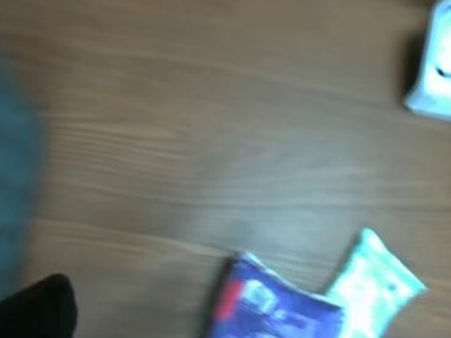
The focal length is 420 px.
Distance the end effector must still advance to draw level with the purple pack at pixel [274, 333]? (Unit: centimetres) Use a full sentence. Looking down the gripper's axis, the fingertips are behind the purple pack at pixel [274, 333] by 20.3 centimetres.
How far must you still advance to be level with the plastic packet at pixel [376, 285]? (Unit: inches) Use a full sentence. Moving straight along its axis, the tool tip reaches the level of the plastic packet at pixel [376, 285] after 10.9 inches.
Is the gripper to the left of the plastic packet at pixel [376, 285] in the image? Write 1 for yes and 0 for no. 1
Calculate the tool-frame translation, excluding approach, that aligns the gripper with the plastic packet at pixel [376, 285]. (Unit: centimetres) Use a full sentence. The in-plane displacement from the gripper axis to the plastic packet at pixel [376, 285] amounts to 10.3 centimetres to the right and 26.2 centimetres down.
